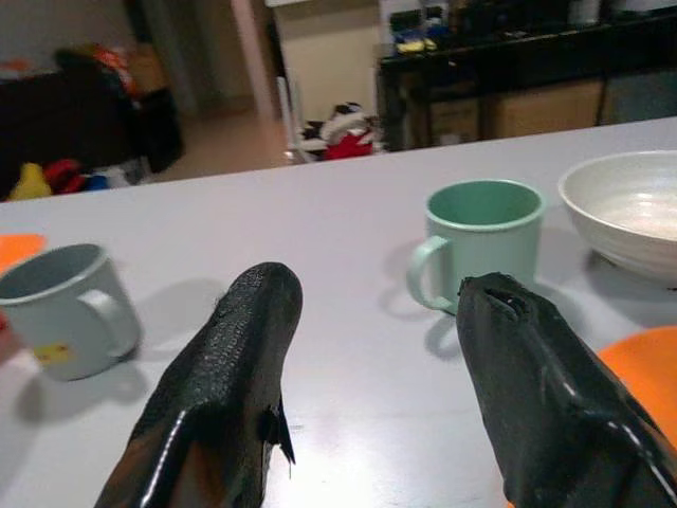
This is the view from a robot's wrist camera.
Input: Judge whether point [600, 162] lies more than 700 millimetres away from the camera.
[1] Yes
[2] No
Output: [2] No
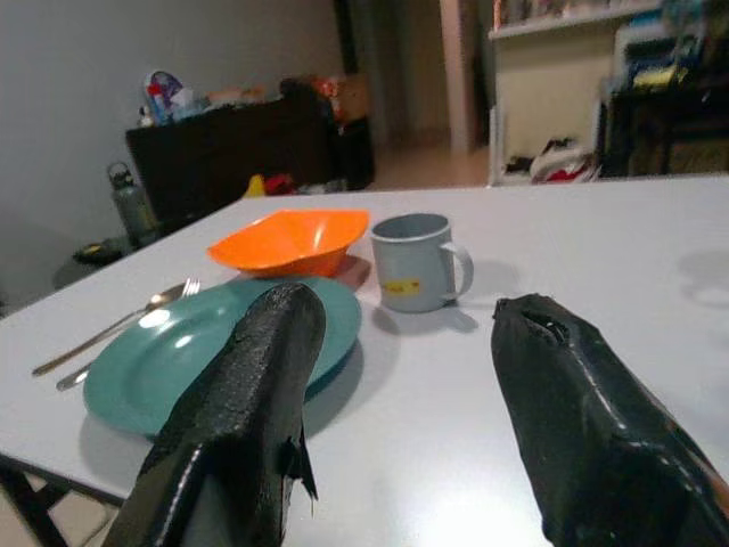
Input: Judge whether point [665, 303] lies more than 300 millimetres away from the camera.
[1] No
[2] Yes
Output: [2] Yes
